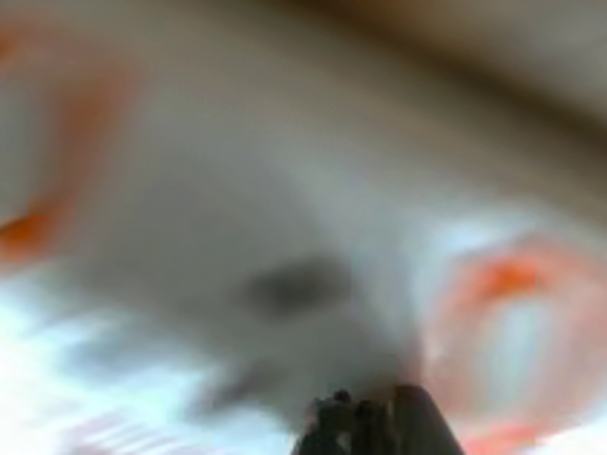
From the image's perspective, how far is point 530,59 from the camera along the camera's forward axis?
0.310ft

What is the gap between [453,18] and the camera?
9.3 cm

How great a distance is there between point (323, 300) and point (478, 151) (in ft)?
0.07

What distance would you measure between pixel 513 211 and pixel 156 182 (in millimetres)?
34

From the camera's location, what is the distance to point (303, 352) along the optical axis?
97 millimetres

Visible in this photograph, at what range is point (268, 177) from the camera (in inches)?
3.43

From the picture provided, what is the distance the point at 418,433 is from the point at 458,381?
0.02m

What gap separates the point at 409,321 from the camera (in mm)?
95

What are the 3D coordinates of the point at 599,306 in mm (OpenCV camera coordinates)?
(30, 8, 95)

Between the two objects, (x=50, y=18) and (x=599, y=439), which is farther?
(x=599, y=439)

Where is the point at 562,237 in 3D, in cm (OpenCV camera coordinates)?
(2.6, 0.1, 9.1)

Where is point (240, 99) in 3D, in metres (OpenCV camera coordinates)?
(-0.006, -0.012, 0.084)

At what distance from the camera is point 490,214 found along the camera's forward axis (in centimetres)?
9.0

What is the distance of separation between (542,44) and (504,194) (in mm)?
16

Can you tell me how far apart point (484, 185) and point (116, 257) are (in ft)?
0.12

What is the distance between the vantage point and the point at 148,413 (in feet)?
0.34

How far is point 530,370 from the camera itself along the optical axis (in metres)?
0.10

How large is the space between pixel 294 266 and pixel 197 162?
0.047ft

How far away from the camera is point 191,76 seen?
3.25 inches
